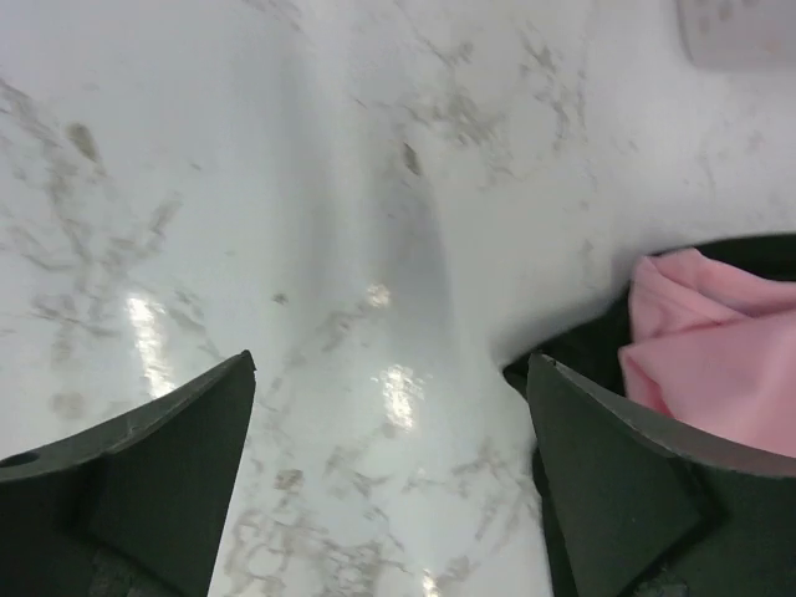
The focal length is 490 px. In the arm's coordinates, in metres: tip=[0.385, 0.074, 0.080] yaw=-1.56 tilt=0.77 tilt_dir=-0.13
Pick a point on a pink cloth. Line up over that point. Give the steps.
Pink cloth: pixel (709, 361)
Going straight down, the gripper lands at: (370, 332)
Error right in the picture ≈ 0.137 m
Error up in the picture ≈ -0.010 m
Picture right, in the arm's axes = (cos(yaw), sin(yaw)) = (cos(-1.56), sin(-1.56)) = (0.011, -1.000)
Picture up, in the arm's axes = (-sin(yaw), cos(yaw)) = (1.000, 0.011)
Move = error right × picture right + error up × picture up = 0.137 × (0.011, -1.000) + (-0.010) × (1.000, 0.011) = (-0.008, -0.137) m
Goal = tip + move = (0.385, 0.074) + (-0.008, -0.137) = (0.377, -0.063) m
Distance to move = √((-0.008)² + (-0.137)²) = 0.137 m
Lined up before moving (within 0.02 m)? 0.137 ≥ 0.02, so no
